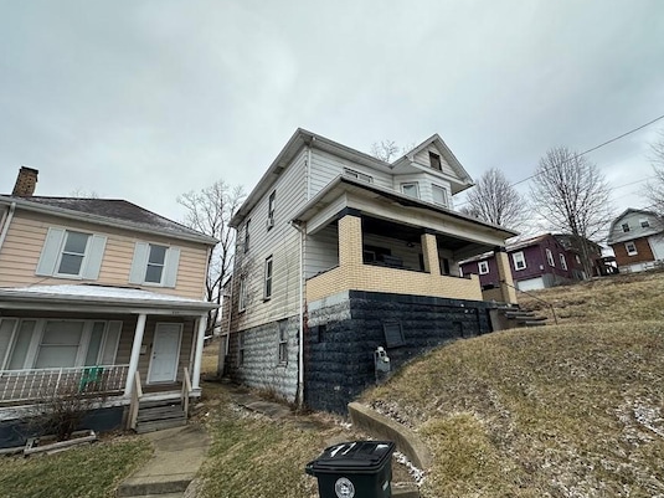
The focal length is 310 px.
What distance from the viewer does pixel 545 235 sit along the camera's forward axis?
74.8ft

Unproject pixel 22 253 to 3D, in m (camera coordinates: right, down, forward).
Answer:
(-8.99, 0.11, 9.86)

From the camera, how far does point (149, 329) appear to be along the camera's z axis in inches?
436

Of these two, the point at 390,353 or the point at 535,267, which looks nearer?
the point at 390,353

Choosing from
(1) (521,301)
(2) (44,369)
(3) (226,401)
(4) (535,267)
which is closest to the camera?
(2) (44,369)

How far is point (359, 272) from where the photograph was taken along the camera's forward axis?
7852 mm

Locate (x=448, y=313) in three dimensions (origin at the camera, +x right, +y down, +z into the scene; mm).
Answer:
(3666, 1975, 9228)

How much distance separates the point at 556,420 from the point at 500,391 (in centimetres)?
112

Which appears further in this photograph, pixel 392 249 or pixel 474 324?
pixel 392 249

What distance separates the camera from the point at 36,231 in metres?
10.2

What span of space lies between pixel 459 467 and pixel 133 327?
420 inches

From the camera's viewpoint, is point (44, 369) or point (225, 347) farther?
point (225, 347)

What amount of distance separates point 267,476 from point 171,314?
7.02 meters

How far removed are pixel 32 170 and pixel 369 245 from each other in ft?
40.8

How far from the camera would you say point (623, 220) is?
85.0ft

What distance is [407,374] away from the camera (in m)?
7.11

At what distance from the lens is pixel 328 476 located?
8.97ft

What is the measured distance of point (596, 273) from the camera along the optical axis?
887 inches

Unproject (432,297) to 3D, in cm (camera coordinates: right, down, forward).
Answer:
(308, 144, 902)

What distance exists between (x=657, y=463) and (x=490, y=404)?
209 cm

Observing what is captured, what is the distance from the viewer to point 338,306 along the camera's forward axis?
7922 millimetres

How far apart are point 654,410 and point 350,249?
20.1 feet

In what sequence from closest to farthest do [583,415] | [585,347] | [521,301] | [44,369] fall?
[583,415]
[585,347]
[44,369]
[521,301]
